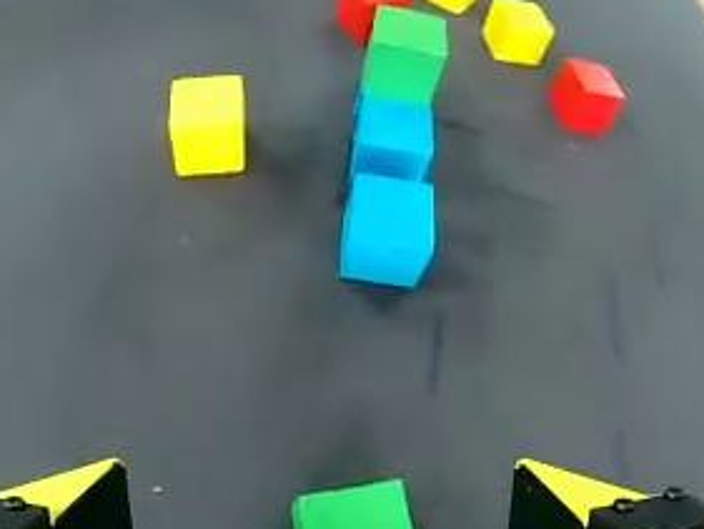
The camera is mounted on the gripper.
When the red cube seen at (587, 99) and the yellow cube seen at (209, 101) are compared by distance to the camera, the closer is the yellow cube.
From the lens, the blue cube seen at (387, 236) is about 182 millimeters away.
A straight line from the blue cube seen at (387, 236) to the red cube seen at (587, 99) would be 161 millimeters long.
